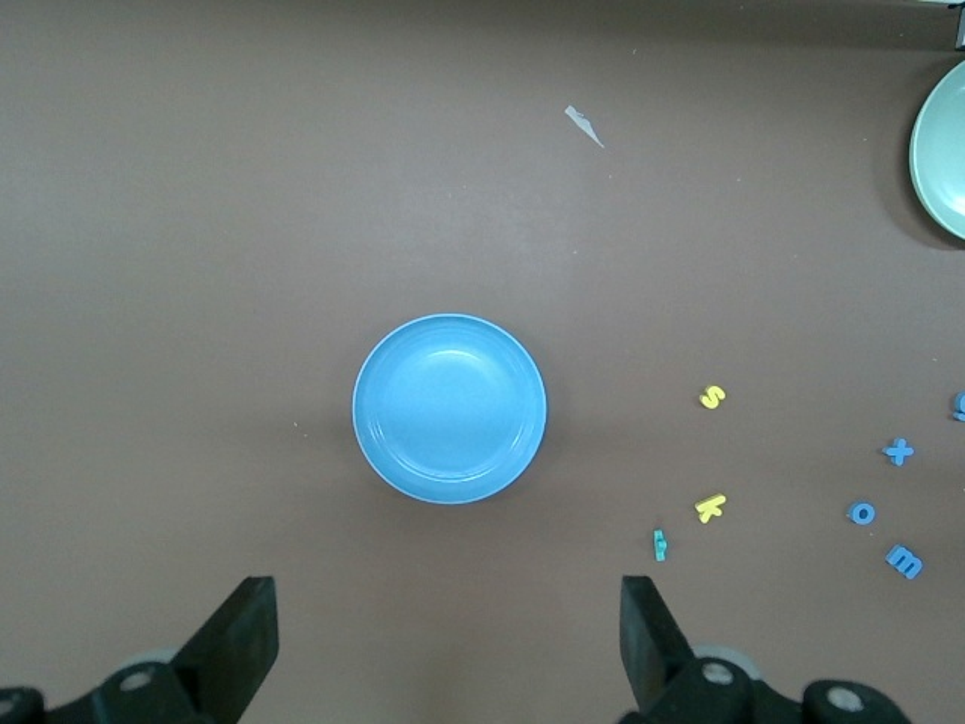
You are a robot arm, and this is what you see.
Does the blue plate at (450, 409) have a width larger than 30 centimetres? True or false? False.
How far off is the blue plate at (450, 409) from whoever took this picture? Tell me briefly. The blue plate at (450, 409) sits 61.5 centimetres from the camera.
